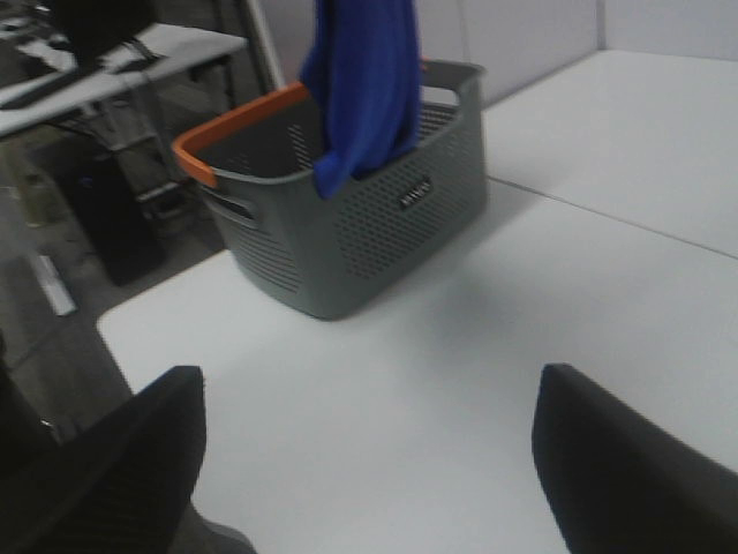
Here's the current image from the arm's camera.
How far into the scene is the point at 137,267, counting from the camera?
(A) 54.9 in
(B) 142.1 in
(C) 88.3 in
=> C
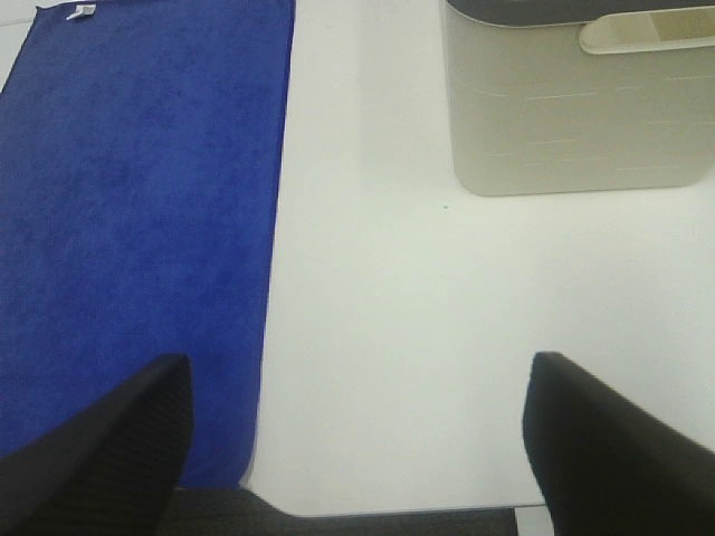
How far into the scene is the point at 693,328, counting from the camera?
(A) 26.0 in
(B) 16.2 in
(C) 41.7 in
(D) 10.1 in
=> B
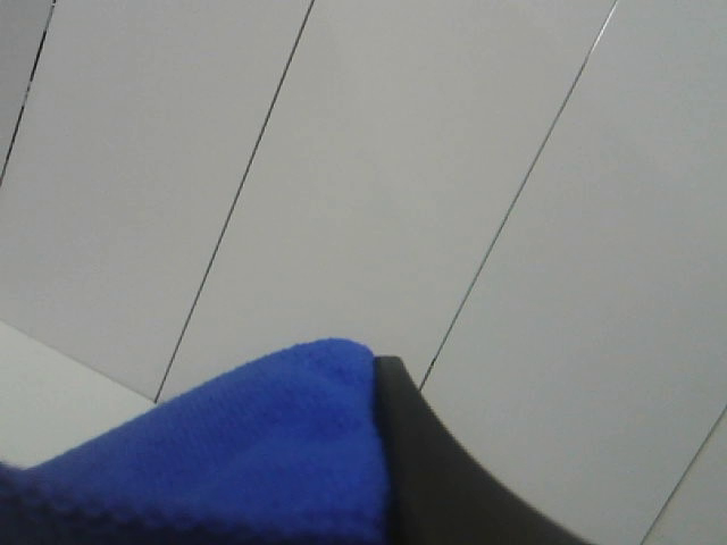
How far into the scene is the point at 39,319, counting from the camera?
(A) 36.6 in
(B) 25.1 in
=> A
